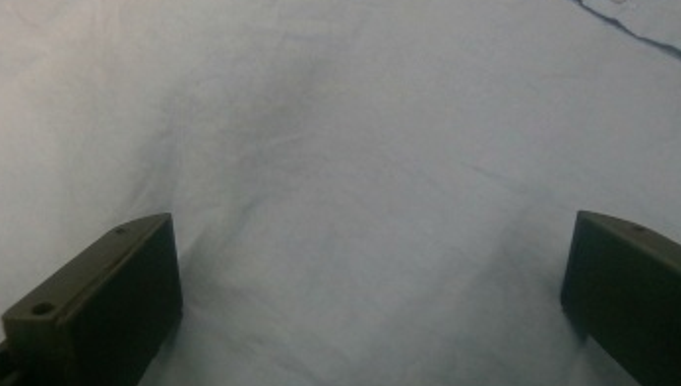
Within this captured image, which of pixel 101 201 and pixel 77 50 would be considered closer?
pixel 101 201

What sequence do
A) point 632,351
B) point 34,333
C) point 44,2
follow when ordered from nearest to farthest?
point 34,333
point 632,351
point 44,2

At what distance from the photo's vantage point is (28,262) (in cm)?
10.3

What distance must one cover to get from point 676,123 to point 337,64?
0.339ft

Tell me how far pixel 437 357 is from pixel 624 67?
4.44 inches

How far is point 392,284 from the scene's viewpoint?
0.104 m

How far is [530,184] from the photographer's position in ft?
0.388

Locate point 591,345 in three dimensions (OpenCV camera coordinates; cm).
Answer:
(5.1, 3.1, 8.7)

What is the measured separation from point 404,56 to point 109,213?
0.329 feet

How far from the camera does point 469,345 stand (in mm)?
98

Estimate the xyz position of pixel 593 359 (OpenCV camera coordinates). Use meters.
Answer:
(0.051, 0.034, 0.086)

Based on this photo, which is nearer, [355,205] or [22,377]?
[22,377]

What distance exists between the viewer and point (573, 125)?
5.06 inches

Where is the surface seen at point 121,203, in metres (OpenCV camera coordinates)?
(-0.059, 0.003, 0.112)

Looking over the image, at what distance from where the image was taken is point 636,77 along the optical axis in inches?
5.45

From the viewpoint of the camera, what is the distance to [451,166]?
4.76 inches

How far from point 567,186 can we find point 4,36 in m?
0.182

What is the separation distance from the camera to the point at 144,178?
0.116 metres

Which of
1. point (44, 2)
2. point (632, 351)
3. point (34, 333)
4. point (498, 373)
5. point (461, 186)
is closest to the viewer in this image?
point (34, 333)

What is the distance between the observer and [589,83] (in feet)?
0.448

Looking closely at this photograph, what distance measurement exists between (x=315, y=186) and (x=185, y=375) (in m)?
0.056

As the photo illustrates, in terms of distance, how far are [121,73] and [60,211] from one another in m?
0.048

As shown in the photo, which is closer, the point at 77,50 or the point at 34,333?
the point at 34,333
